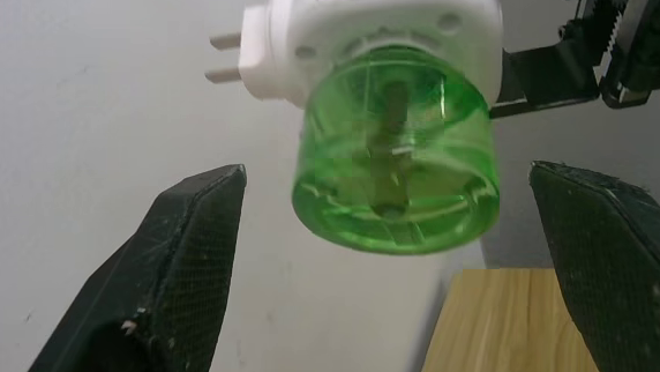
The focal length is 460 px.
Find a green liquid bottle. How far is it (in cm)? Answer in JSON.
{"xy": [396, 177], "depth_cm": 8.7}
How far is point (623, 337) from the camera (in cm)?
6.9
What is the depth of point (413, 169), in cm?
8.5
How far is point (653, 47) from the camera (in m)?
0.107
